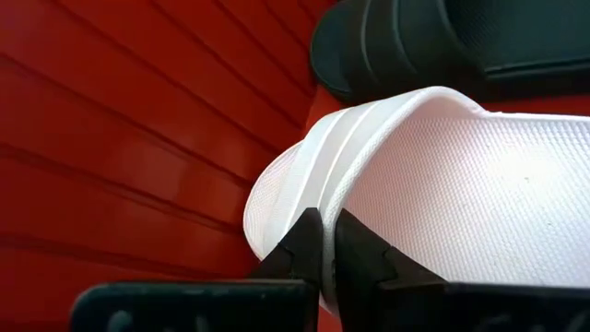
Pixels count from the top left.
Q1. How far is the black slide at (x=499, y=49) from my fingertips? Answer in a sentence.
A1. Measured from the fingertips, the black slide at (x=499, y=49) is 0.130 meters away.

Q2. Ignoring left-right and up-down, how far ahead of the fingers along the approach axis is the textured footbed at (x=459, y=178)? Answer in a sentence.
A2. The remaining forward travel before the fingers are even with the textured footbed at (x=459, y=178) is 0.033 meters.

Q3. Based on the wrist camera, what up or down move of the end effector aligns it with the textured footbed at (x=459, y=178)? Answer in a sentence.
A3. In the tool frame, the up-or-down offset from the tool line to the textured footbed at (x=459, y=178) is 0.004 meters up.

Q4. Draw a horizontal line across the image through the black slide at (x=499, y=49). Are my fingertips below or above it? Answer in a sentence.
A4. The fingertips appear below the black slide at (x=499, y=49) in the image.

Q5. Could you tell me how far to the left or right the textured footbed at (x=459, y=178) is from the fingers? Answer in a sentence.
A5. To line the gripper up with the textured footbed at (x=459, y=178), it needs to move 0.066 meters right.

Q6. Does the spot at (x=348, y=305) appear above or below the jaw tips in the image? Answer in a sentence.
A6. The spot at (x=348, y=305) appears below the jaw tips in the image.

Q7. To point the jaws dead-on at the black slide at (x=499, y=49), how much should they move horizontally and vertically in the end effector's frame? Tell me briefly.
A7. Move the gripper 0.093 meters right and 0.061 meters up.

